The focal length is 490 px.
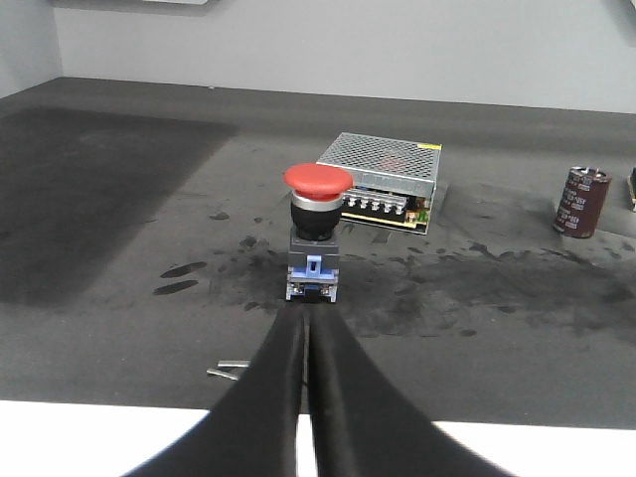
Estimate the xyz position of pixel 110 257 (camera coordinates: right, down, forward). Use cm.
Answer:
(-12.8, 2.6, 32.4)

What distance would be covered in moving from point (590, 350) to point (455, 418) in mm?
103

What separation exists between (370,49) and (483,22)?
19.0 cm

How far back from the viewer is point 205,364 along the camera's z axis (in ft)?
0.787

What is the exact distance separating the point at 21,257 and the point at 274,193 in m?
0.204

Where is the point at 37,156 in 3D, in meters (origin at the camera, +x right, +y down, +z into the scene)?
(-0.266, -0.061, 0.490)

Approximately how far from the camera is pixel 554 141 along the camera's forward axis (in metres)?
0.670

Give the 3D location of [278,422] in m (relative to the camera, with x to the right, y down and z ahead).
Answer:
(-0.004, 0.029, 0.069)

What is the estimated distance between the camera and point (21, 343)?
0.806 feet

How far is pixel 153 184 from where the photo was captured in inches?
17.41

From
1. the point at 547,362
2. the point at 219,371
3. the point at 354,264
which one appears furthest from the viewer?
the point at 354,264

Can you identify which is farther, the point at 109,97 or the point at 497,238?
the point at 109,97

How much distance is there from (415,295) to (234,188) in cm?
20.8

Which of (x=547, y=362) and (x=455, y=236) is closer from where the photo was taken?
(x=547, y=362)

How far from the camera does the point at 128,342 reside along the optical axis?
251mm

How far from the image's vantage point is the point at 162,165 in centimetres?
49.1

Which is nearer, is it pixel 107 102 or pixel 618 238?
pixel 618 238

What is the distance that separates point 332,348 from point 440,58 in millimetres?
842

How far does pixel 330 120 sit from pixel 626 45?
549 mm

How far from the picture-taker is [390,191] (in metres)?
0.394

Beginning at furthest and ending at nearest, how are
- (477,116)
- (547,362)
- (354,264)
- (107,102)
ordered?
(477,116) → (107,102) → (354,264) → (547,362)

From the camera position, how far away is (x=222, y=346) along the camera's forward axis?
0.828 feet

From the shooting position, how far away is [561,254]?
1.210ft
